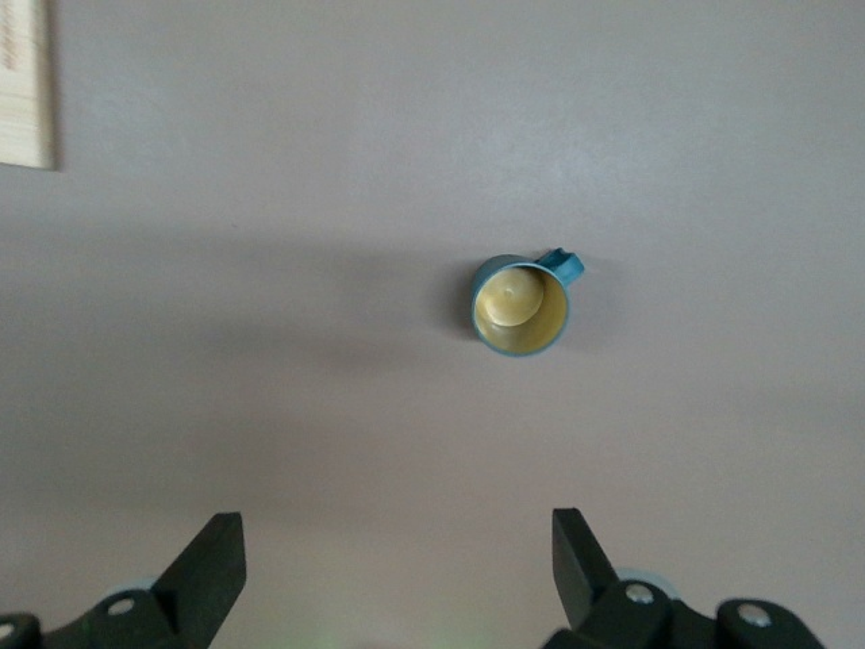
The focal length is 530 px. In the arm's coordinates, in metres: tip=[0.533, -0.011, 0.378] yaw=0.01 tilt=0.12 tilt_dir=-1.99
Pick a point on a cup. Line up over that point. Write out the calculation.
Cup: at (521, 307)
Where the gripper would land: (440, 299)
Gap right in the image ≈ 0.082 m
Gap up in the image ≈ -0.007 m
Image right, in the arm's axes = (cos(yaw), sin(yaw)) = (cos(0.01), sin(0.01)) = (1.000, 0.010)
Image up, in the arm's axes = (-sin(yaw), cos(yaw)) = (-0.010, 1.000)
Move = gap right × image right + gap up × image up = 0.082 × (1.000, 0.010) + (-0.007) × (-0.010, 1.000) = (0.082, -0.006) m
Target = tip + move = (0.533, -0.011) + (0.082, -0.006) = (0.615, -0.017) m
Length of the move = √(0.082² + (-0.006)²) = 0.082 m
Lined up before moving (within 0.02 m)? 0.082 ≥ 0.02, so no
